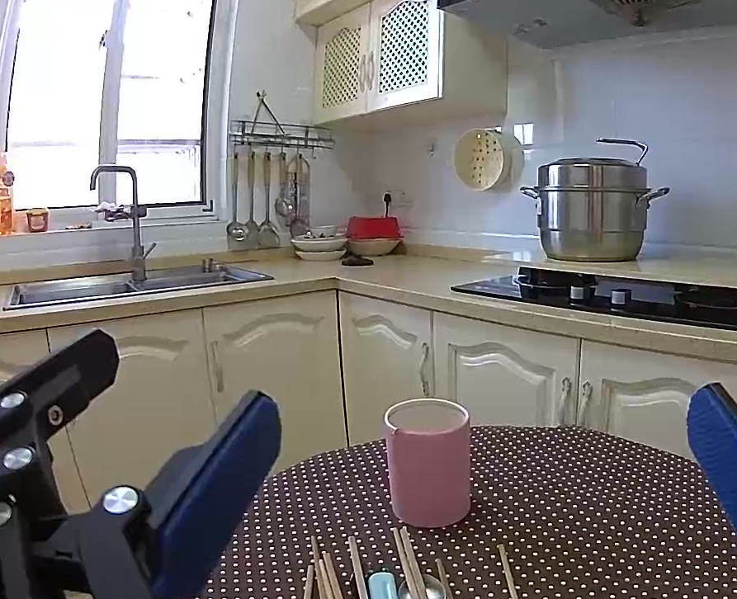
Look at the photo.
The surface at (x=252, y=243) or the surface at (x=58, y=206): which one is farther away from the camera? That would be the surface at (x=252, y=243).
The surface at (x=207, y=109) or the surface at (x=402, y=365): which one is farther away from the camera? That would be the surface at (x=207, y=109).
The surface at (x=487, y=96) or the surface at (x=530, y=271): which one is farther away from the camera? That would be the surface at (x=487, y=96).
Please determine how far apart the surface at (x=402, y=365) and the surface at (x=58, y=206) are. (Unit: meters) They're about 1.26 m apart.
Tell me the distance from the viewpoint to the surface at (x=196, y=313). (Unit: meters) That's 1.24 m.
